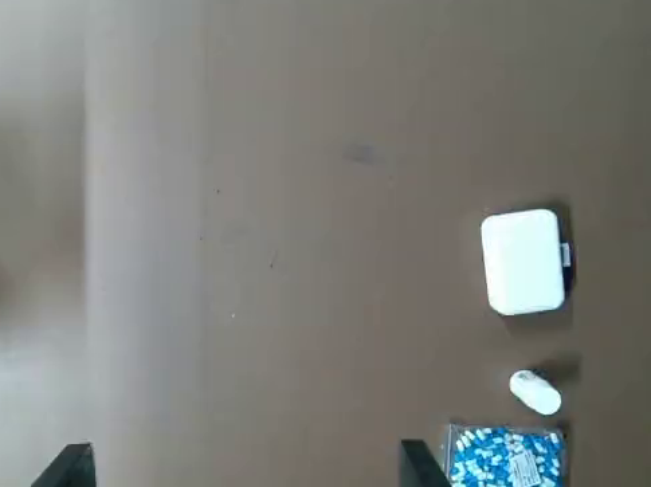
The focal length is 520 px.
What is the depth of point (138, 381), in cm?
59.7
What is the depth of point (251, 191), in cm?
57.5
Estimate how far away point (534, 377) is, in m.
0.567
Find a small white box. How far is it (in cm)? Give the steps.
Pixel: (521, 242)
Endpoints: (518, 212), (529, 312)
Span in pixels = sqrt((529 - 518)^2 + (312 - 212)^2) = 101 px
Real span: about 10.6 cm
Depth = focal length * real span / span in pixels = 520 * 10.6 / 101 = 54.6 cm
